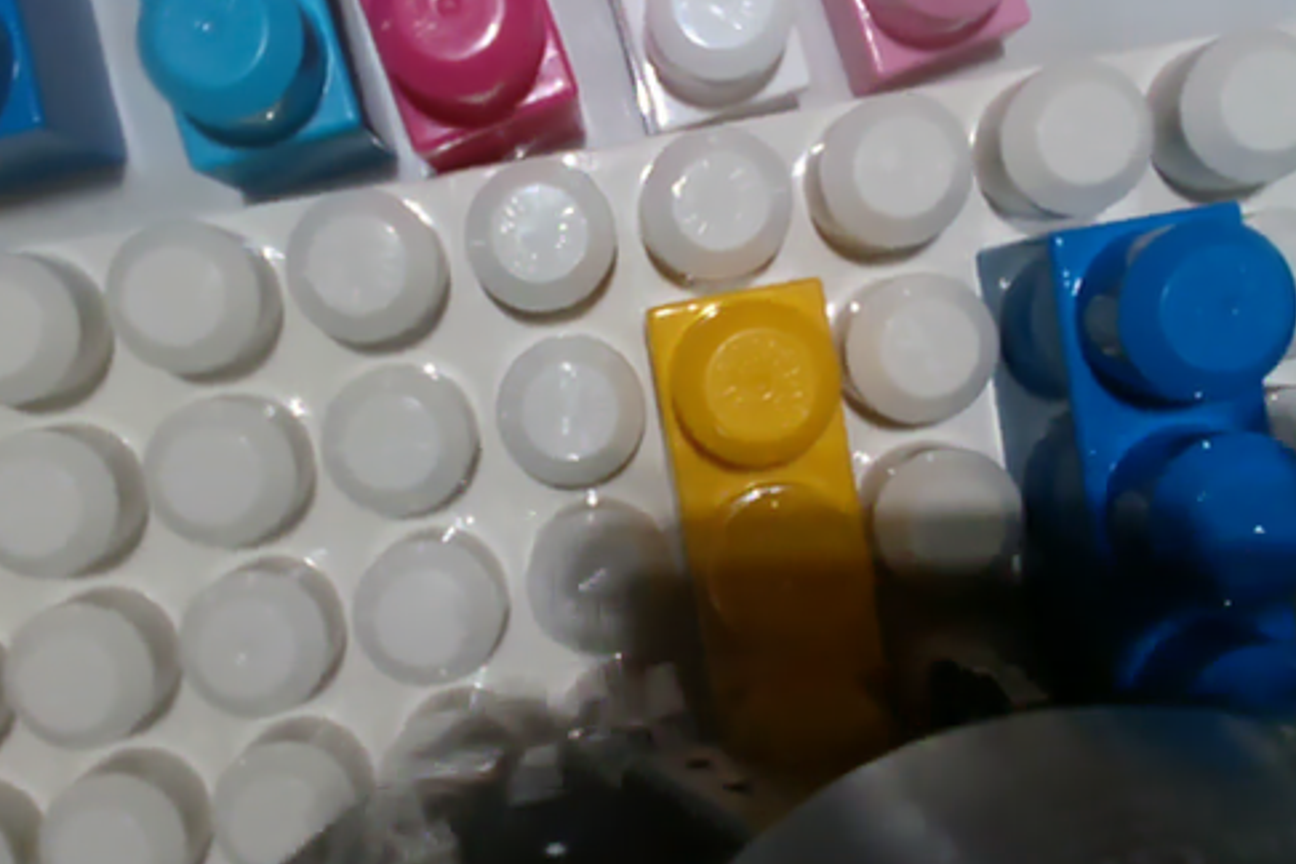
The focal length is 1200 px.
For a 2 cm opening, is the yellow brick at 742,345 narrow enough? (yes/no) no
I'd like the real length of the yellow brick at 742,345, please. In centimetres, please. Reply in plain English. I'd say 8.5 cm.
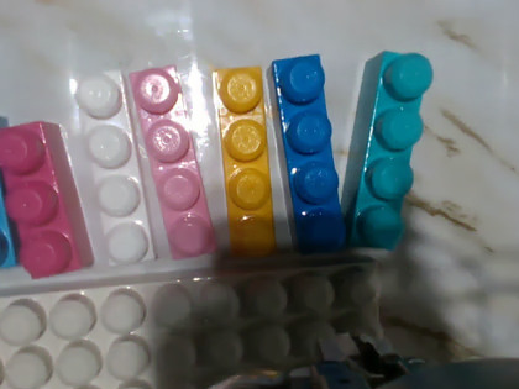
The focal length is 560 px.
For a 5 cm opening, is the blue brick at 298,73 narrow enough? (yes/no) yes
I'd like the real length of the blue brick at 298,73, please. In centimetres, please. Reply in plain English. I'd say 12.1 cm.
